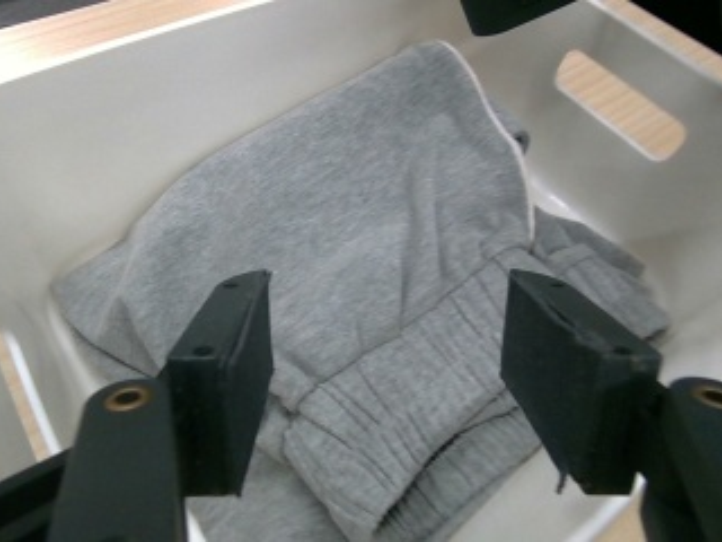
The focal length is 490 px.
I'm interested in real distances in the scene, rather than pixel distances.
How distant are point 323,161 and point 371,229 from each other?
0.134 ft

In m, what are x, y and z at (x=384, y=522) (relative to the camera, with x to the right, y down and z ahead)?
(0.008, 0.084, 0.164)

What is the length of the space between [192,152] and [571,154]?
195mm

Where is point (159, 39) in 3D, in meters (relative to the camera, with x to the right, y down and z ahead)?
(-0.076, -0.087, 0.182)

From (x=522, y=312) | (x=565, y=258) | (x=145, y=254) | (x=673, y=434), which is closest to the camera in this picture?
(x=673, y=434)

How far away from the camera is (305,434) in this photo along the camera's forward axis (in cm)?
15.9

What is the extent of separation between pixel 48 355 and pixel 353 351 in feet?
0.379

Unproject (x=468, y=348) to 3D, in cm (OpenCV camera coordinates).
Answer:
(4.2, 3.1, 19.3)

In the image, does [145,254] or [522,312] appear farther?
[145,254]

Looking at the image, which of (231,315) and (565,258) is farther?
(565,258)

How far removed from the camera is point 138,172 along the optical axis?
210 millimetres

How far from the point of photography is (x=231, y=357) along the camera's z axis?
0.238 feet

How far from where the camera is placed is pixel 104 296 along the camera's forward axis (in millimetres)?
200

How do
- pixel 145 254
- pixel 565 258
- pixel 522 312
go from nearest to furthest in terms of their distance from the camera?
pixel 522 312, pixel 145 254, pixel 565 258

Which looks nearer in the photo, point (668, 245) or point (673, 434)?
point (673, 434)

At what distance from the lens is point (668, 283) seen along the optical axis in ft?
0.802

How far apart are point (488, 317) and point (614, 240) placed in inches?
4.42

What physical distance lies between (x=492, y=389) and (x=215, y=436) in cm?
13.8

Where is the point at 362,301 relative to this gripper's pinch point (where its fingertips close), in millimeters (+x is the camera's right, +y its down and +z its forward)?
(-7, 4, 74)

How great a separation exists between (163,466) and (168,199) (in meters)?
0.177

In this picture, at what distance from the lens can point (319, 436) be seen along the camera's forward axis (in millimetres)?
157

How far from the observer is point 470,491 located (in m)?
0.170

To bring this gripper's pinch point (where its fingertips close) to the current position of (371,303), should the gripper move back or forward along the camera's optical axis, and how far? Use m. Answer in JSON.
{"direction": "forward", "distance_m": 0.075}

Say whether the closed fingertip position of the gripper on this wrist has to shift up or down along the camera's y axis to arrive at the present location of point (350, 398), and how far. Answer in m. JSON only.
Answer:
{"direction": "down", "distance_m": 0.036}

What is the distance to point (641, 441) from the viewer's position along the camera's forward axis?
0.072 m

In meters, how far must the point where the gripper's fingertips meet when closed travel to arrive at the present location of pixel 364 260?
0.084

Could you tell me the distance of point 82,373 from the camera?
0.196 meters
